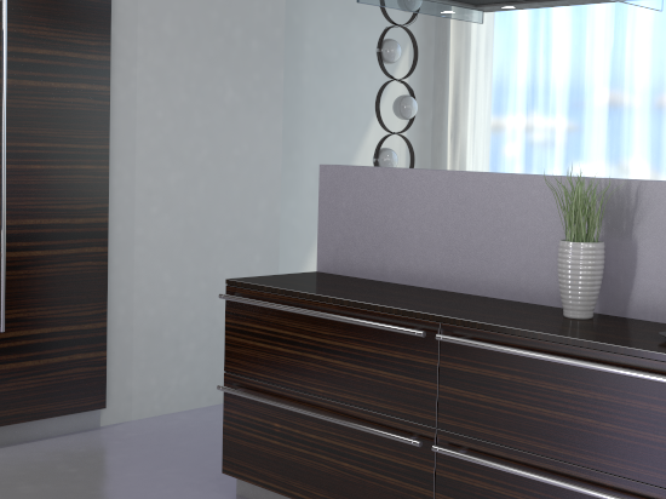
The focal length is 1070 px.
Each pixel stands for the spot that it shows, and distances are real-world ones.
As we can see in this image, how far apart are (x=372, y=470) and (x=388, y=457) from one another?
0.09 meters

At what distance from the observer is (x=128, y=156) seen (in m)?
5.24

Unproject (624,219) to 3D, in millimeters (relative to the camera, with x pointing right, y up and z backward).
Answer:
(941, 95, -3414)

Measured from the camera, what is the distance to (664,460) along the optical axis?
283 centimetres

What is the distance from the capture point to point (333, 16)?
7.22m

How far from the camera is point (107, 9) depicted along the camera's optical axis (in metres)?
5.01

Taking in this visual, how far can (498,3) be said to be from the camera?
4740 millimetres

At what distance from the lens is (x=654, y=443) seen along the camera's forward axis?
285 cm

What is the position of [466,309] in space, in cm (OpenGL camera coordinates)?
(44, -20, -353)

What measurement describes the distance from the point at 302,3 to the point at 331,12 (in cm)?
26

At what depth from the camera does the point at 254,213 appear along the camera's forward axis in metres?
5.80

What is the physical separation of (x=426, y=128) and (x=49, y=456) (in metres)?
4.13

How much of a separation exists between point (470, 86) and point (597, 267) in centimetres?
447

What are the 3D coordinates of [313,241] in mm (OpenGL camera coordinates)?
(-132, 54, -7276)

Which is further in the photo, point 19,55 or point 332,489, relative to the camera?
point 19,55

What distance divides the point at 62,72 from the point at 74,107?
6.5 inches

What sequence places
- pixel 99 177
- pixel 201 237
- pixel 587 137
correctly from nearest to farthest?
pixel 99 177 < pixel 201 237 < pixel 587 137

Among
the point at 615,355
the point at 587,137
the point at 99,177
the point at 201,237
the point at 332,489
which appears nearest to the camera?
the point at 615,355

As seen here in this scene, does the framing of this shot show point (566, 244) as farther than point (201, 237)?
No

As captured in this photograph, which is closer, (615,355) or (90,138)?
(615,355)

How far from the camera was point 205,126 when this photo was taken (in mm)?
5525

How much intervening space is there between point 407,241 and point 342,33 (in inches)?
137

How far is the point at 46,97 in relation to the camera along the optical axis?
485cm
